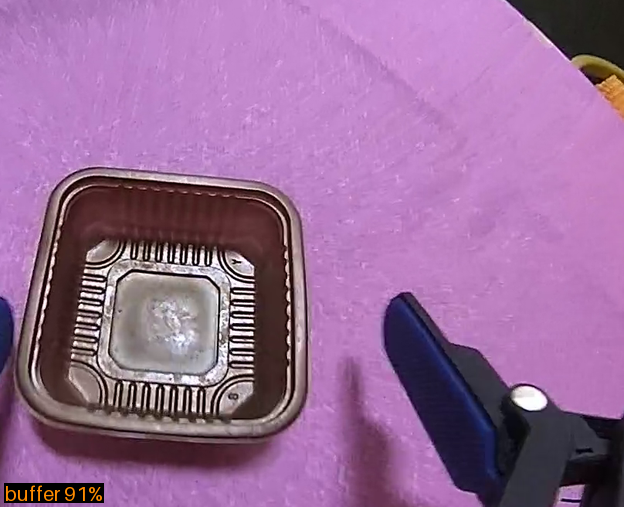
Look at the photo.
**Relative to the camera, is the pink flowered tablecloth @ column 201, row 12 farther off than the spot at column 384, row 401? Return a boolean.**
true

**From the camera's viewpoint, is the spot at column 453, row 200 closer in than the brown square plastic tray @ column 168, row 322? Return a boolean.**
false

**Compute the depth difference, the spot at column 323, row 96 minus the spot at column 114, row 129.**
approximately 0.037 m

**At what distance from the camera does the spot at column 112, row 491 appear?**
approximately 0.110 m

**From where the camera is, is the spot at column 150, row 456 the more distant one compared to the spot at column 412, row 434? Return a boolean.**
false

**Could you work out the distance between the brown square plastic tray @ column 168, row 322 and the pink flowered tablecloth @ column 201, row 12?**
approximately 0.141 m

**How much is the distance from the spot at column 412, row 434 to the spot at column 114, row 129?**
approximately 0.145 m

